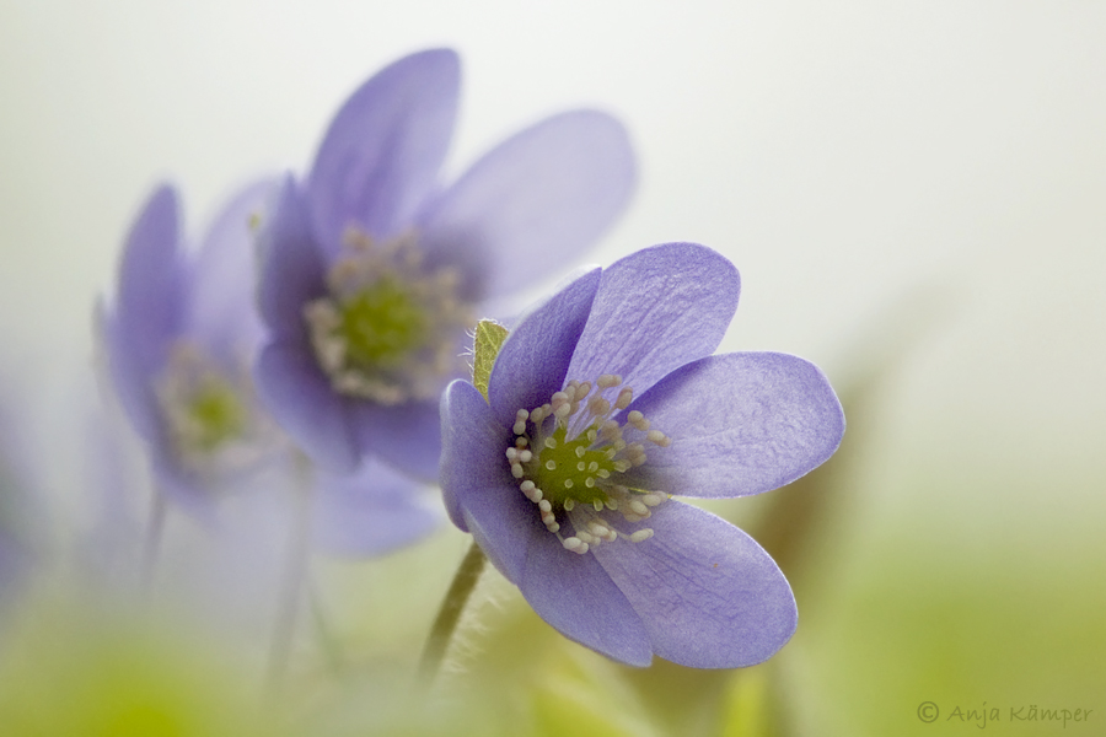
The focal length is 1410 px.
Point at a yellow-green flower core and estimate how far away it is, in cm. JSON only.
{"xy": [387, 322], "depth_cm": 9.0}
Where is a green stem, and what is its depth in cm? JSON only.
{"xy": [291, 576], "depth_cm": 8.6}
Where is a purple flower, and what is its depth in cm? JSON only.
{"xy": [626, 457], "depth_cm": 7.3}
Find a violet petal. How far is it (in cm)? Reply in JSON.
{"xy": [146, 308], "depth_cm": 8.4}
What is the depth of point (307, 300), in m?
0.085
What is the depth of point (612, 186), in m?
0.090
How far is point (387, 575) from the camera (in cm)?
11.0
